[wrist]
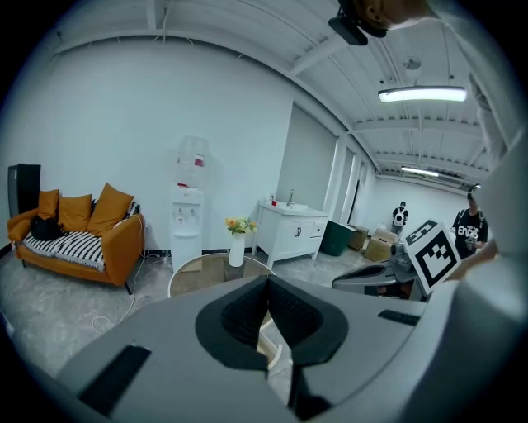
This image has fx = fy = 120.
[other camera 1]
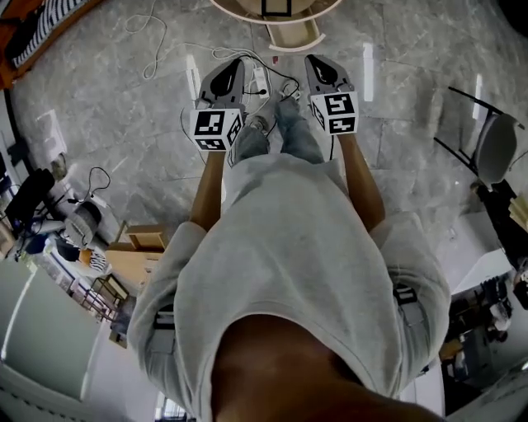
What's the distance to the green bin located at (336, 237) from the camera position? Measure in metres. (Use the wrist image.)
2.06
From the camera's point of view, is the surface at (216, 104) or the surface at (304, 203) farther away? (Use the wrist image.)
surface at (304, 203)
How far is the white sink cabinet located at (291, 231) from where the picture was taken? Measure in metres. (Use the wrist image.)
1.45
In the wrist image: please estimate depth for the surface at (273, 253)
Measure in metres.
1.41
